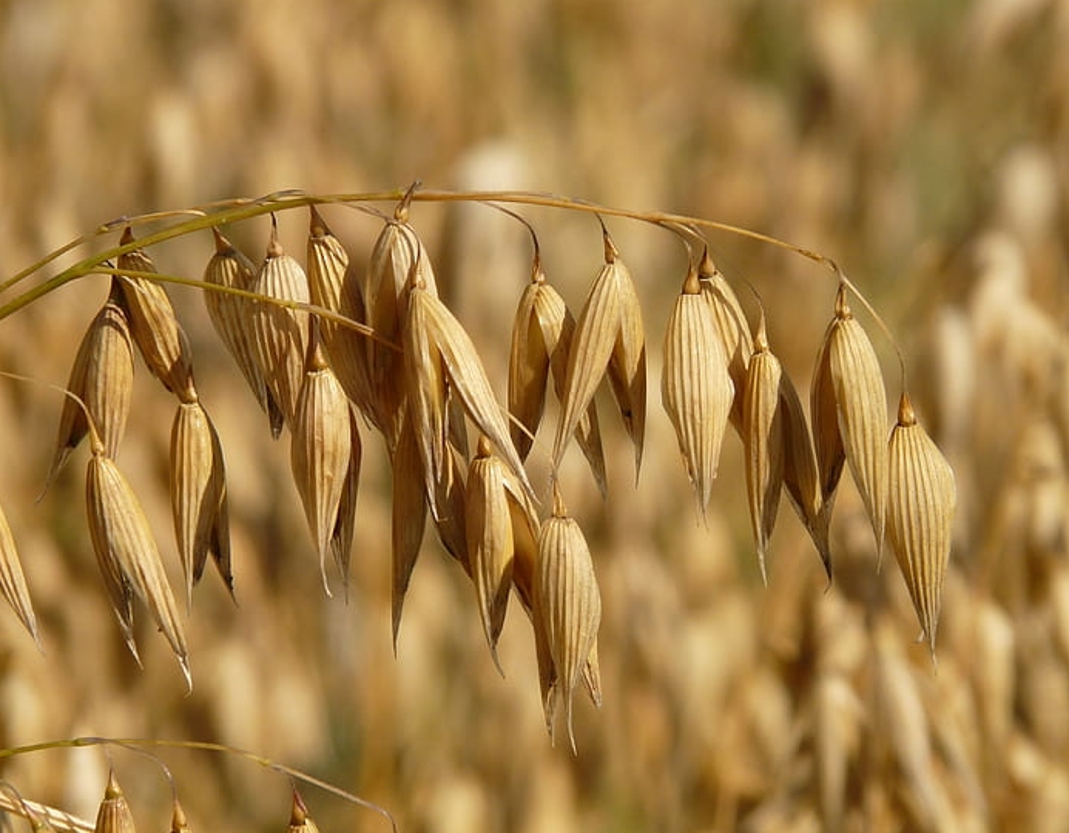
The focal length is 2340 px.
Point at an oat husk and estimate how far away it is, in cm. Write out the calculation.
Location: (850, 412)
Edges: (841, 286), (878, 554)
Apparent size = √((878 - 841)² + (554 - 286)²) = 271 px
True size ≈ 2.4 cm
Distance = focal length × true size / apparent size = 2340 × 2.4 / 271 = 20.7 cm
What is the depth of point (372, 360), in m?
0.210
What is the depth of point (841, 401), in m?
0.208
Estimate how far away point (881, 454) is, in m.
0.207
